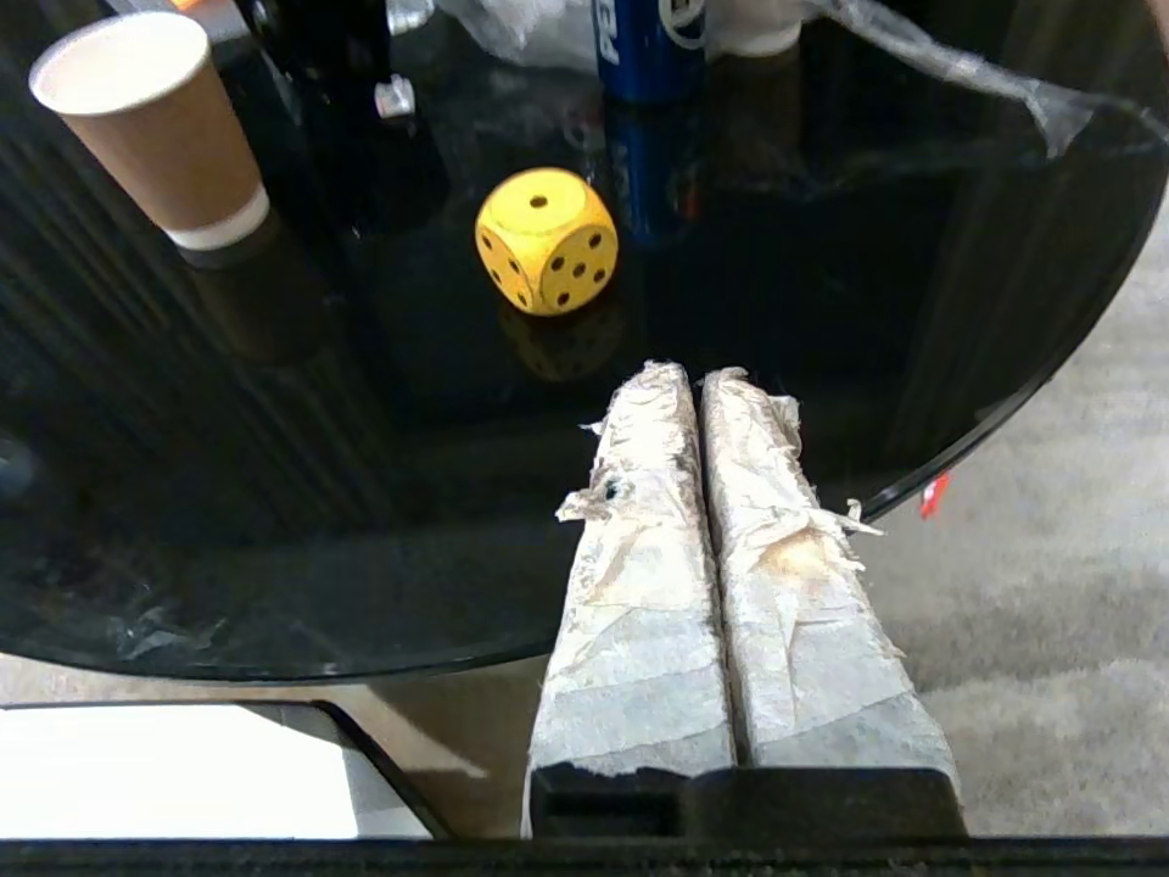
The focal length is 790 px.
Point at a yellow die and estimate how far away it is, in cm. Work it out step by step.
Position in the image: (544, 223)
Edge pixels: (514, 175), (579, 306)
Size in the image = √((579 − 514)² + (306 − 175)²) = 146 px
Physical size ≈ 6.5 cm
Distance from the camera = focal length × physical size / size in the image = 790 × 6.5 / 146 = 35.2 cm
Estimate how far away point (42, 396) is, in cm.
37.9
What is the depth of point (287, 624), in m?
0.30
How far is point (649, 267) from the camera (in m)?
0.39
